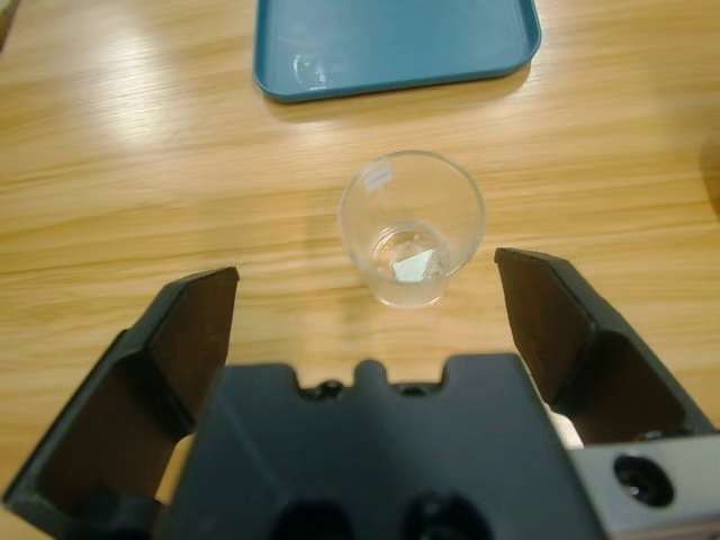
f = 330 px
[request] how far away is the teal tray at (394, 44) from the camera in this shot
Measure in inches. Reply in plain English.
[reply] The teal tray at (394, 44) has a depth from the camera of 11.2 in.
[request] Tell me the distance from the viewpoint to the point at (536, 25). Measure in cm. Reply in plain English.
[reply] The distance between the lens and the point at (536, 25) is 26.1 cm.
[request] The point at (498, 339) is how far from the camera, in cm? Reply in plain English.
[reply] Looking through the camera, the point at (498, 339) is about 22.3 cm away.
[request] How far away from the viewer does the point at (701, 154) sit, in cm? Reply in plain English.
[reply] The distance from the camera to the point at (701, 154) is 23.4 cm.
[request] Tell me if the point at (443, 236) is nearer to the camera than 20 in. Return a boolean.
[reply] True
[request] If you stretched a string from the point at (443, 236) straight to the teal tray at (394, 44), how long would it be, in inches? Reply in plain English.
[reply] Going straight from the point at (443, 236) to the teal tray at (394, 44) covers 7.1 in.
